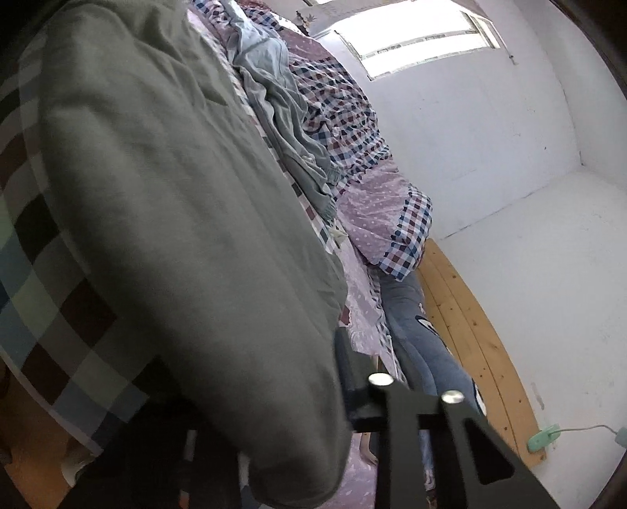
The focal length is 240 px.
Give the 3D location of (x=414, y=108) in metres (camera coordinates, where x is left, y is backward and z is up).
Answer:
(-0.630, -1.096, 0.981)

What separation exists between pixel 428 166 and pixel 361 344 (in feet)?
4.638

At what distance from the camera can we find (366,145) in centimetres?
92.7

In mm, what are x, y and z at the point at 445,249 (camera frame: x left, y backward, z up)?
(-906, -1419, 145)

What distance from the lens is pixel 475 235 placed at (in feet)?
4.365

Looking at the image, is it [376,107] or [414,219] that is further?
[376,107]

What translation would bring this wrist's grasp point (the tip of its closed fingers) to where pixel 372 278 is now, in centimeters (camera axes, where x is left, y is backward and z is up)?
(-23.8, -76.3, 1.1)

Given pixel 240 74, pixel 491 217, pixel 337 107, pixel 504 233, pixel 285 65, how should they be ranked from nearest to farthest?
pixel 240 74 → pixel 285 65 → pixel 337 107 → pixel 504 233 → pixel 491 217

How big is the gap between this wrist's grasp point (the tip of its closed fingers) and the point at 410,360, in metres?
0.533

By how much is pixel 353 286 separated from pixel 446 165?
134.3cm

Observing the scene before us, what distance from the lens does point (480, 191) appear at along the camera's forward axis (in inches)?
51.15

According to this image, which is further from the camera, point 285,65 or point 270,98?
point 285,65

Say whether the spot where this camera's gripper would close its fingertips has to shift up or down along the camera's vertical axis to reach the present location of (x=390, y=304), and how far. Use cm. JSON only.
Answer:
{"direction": "down", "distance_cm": 8.1}

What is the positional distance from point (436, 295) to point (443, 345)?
22.05 inches

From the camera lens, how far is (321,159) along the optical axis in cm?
63.4

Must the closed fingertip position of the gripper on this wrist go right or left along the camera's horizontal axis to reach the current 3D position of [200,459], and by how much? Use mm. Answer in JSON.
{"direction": "left", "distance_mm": 28}

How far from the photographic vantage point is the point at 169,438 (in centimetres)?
4.2

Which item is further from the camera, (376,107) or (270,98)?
(376,107)

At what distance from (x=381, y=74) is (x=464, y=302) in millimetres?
1358

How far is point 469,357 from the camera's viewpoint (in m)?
0.752

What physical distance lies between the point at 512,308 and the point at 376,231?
0.779 m

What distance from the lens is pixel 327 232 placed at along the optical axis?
0.458m

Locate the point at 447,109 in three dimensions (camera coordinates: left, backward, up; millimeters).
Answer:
(-857, -1056, 1009)

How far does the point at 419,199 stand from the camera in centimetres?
88.1

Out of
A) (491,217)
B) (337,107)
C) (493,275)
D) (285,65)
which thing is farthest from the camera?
(491,217)

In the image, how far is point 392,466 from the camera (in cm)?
3.8
